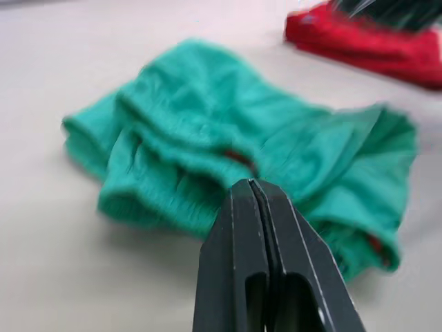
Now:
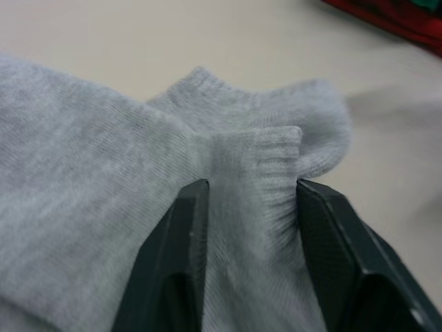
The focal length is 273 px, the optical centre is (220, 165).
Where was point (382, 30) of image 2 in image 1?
[385, 80]
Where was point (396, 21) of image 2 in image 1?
[393, 74]
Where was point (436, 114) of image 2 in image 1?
[422, 122]
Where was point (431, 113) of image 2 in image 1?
[418, 122]
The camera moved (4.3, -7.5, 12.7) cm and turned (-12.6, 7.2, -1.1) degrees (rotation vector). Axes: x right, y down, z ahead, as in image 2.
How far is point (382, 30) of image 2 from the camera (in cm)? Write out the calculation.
Same point in image 1: (385, 80)
Lens distortion: small
With the camera's turn undone = (385, 80) rotated by (12.6, -7.2, 1.1) degrees = (356, 20)
Disparity in x = 356 − 382 = -26 px
Pixels from centre = 356 − 220 = 136 px
Depth = (focal length × move right − pixels from centre × move ahead) / disparity = (273 × 4.3 − 136 × 12.7) / (-26) = (1173.9 − 1727.2) / (-26) = -553.3 / (-26) = 21.3 cm
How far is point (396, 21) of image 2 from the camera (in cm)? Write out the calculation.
Same point in image 1: (393, 74)
Lens distortion: small
With the camera's turn undone = (393, 74) rotated by (12.6, -7.2, 1.1) degrees = (365, 14)
Disparity in x = 365 − 396 = -31 px
Pixels from centre = 365 − 220 = 145 px
Depth = (focal length × move right − pixels from centre × move ahead) / disparity = (273 × 4.3 − 145 × 12.7) / (-31) = (1173.9 − 1841.5) / (-31) = -667.6 / (-31) = 21.5 cm
